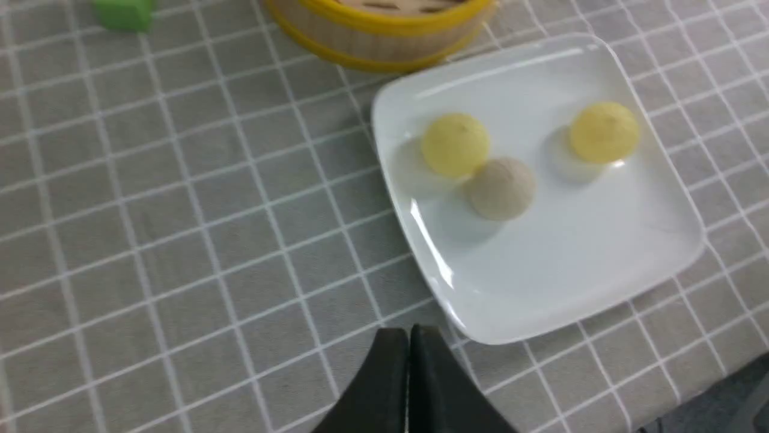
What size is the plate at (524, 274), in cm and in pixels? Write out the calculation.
True size ≈ 24.1 cm
Opposite edges: (477, 57), (591, 315)
Apparent size = √((591 - 477)² + (315 - 57)²) = 282 px
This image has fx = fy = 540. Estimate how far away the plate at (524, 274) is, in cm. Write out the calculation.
Depth = focal length · true size / apparent size = 540 · 24.1 / 282 = 46.1 cm
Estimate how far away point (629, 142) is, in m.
0.446
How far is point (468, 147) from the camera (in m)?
0.417
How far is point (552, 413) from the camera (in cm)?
40.8
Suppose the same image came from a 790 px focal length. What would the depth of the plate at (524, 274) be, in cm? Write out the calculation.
Depth = focal length · true size / apparent size = 790 · 24.1 / 282 = 67.5 cm
